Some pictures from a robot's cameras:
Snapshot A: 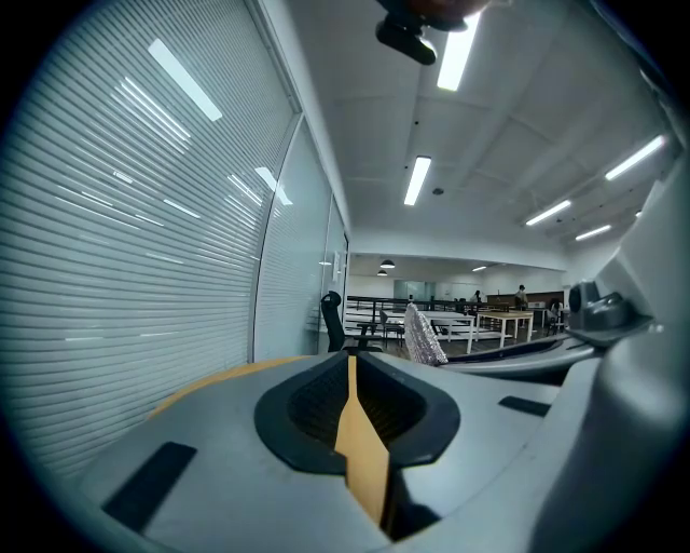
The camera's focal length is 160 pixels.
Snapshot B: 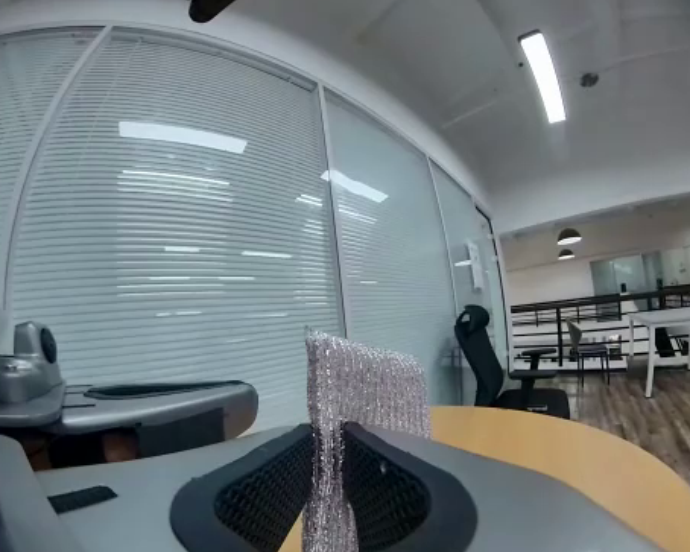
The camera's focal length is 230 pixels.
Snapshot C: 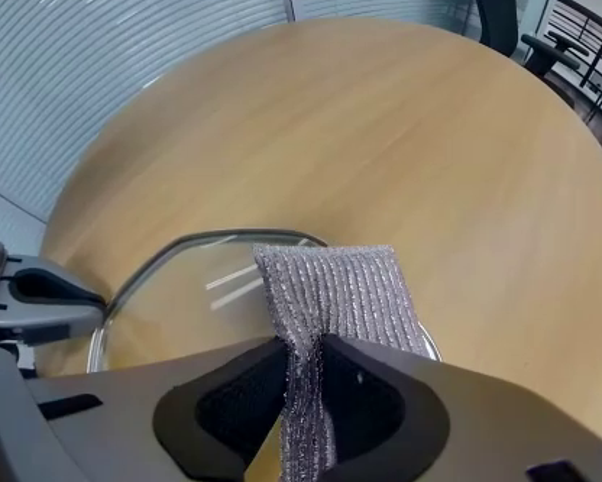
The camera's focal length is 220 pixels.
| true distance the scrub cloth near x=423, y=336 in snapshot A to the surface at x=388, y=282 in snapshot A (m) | 4.2 |
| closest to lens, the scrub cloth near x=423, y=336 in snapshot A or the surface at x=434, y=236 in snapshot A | scrub cloth near x=423, y=336 in snapshot A |
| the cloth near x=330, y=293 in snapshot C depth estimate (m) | 0.1 |
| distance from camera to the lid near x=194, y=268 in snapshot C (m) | 0.2 |
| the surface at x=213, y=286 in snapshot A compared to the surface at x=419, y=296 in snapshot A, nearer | surface at x=213, y=286 in snapshot A |
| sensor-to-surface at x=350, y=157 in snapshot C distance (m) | 0.2 |
